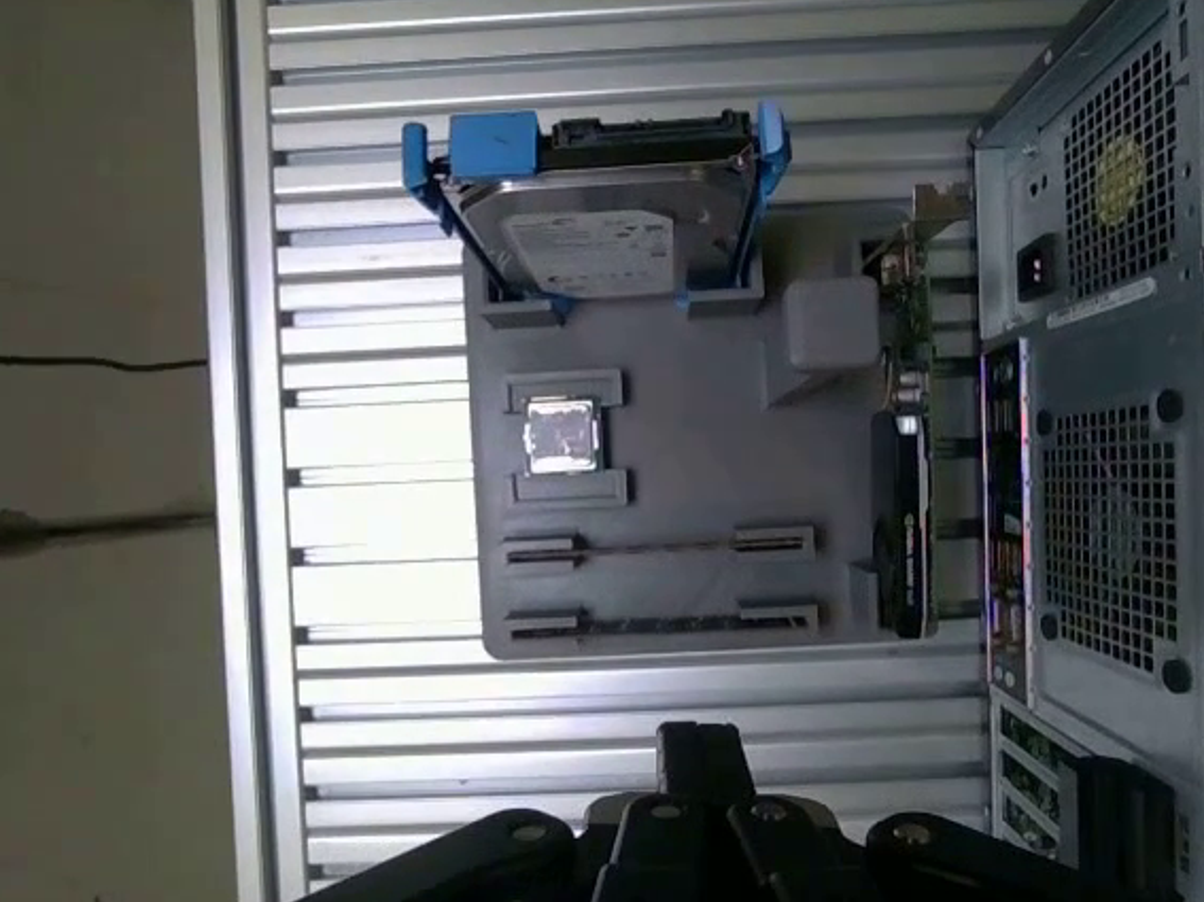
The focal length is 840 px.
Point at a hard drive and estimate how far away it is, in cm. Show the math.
Location: (599, 236)
Endpoints: (435, 213), (766, 202)
Apparent size = sqrt((766 - 435)^2 + (213 - 202)^2) = 331 px
Real size ≈ 11.1 cm
Distance = focal length * real size / apparent size = 840 * 11.1 / 331 = 28.2 cm
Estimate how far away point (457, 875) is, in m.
0.097
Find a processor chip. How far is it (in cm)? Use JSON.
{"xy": [563, 431], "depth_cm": 39.2}
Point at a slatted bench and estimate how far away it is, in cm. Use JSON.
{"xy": [599, 58], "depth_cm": 40.9}
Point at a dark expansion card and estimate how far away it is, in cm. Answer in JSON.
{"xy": [905, 525], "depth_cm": 32.9}
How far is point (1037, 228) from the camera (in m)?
0.363
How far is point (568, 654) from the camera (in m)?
0.405
